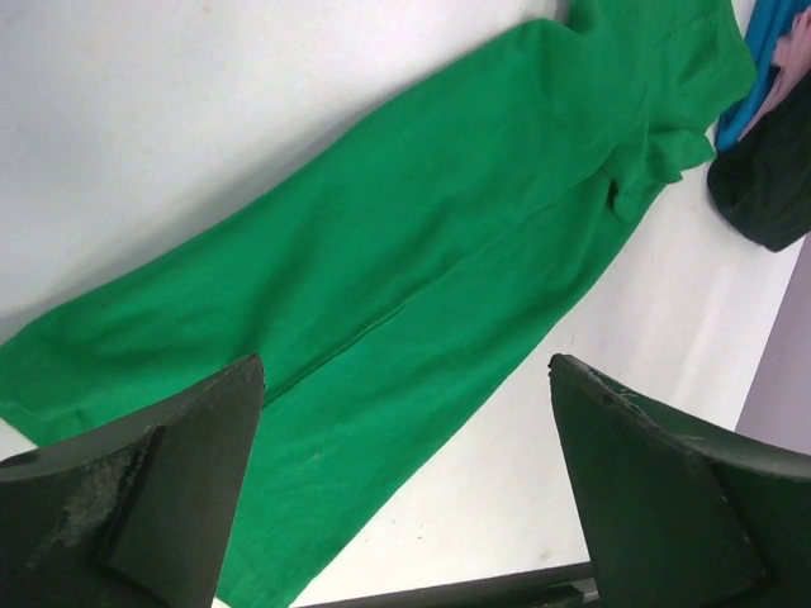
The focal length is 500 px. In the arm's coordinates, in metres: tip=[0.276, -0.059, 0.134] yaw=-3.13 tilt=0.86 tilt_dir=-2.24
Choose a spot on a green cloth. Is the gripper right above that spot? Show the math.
Green cloth: pixel (398, 275)
Spot straight below the gripper: (262, 296)
Offset right in the image ≈ 0.084 m
Offset up in the image ≈ 0.001 m
Image right, in the arm's axes = (cos(yaw), sin(yaw)) = (cos(-3.13), sin(-3.13)) = (-1.000, -0.012)
Image up, in the arm's axes = (-sin(yaw), cos(yaw)) = (0.012, -1.000)
Move = offset right × image right + offset up × image up = 0.084 × (-1.000, -0.012) + 0.001 × (0.012, -1.000) = (-0.084, -0.002) m
Target = tip + move = (0.276, -0.059) + (-0.084, -0.002) = (0.192, -0.061) m
Length of the move = √((-0.084)² + (-0.002)²) = 0.084 m
Lined up (within 0.02 m)? 0.084 ≥ 0.02, so no
